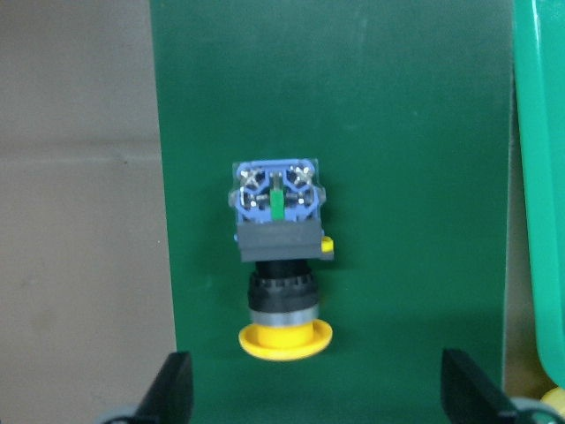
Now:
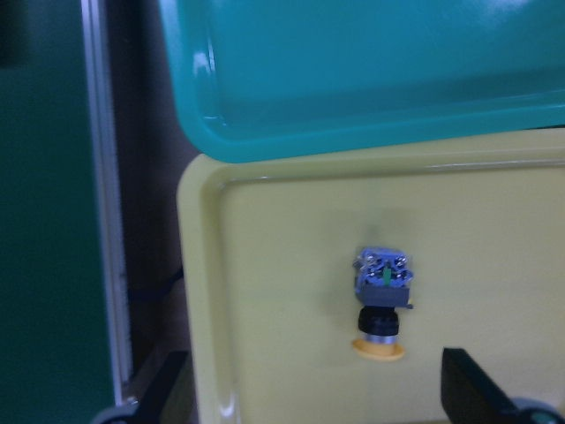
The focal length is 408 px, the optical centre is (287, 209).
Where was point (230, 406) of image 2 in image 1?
out of view
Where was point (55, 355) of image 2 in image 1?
out of view
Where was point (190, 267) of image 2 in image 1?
out of view
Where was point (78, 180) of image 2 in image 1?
out of view
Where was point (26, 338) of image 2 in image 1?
out of view
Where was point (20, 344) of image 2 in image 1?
out of view
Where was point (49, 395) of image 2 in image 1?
out of view
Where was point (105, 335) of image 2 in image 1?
out of view
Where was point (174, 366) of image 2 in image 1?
on the gripper
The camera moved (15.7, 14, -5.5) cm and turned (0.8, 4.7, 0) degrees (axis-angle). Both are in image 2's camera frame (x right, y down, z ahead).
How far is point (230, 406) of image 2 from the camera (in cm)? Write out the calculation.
Match in image 1: out of view, so can't triangulate
Depth ≈ 28.7 cm
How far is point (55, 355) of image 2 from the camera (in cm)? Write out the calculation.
Match in image 1: out of view, so can't triangulate
Depth ≈ 25.9 cm
